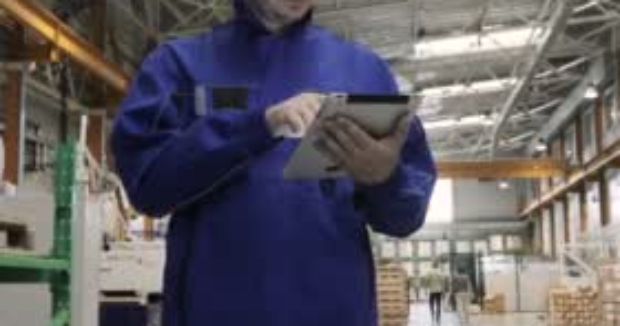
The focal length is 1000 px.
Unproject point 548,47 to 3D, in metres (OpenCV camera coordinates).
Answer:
(5.23, -2.53, 21.76)

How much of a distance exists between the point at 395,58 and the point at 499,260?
47.7 ft

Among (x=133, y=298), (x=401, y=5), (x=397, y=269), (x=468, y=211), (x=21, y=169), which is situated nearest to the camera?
(x=133, y=298)

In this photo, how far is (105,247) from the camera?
9.78 metres

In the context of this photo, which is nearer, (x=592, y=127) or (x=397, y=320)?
(x=397, y=320)

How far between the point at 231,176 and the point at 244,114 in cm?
12

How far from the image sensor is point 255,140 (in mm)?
1581

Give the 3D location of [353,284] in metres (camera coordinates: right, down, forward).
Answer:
(0.07, 0.21, 1.71)

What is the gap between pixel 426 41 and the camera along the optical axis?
76.3 ft

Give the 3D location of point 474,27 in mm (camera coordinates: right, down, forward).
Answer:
(3876, -3174, 23246)

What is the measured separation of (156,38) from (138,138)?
757 inches

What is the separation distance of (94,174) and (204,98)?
25.2ft

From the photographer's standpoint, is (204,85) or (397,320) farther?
(397,320)

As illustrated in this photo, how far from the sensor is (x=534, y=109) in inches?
1400

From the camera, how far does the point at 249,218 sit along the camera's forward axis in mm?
1669

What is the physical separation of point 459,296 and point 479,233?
56.5 feet

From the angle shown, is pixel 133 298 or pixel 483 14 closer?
pixel 133 298

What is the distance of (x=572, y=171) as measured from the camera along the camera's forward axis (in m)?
32.0

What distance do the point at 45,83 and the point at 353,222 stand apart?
16.8 m

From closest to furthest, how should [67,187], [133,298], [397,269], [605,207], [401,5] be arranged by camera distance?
[67,187], [133,298], [401,5], [397,269], [605,207]

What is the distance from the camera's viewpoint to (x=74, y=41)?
1543cm

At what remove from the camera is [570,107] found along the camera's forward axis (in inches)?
1276

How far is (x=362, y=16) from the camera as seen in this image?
21.0 metres
